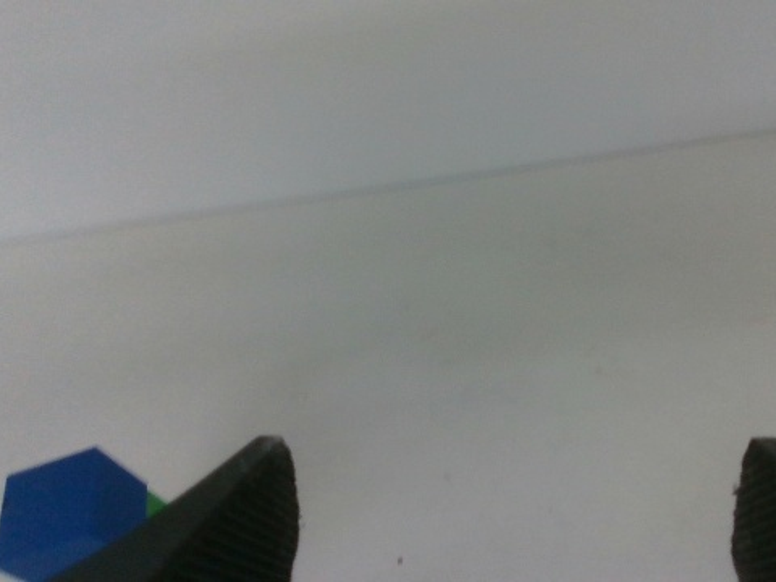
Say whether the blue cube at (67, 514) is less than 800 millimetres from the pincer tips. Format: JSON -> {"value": true}
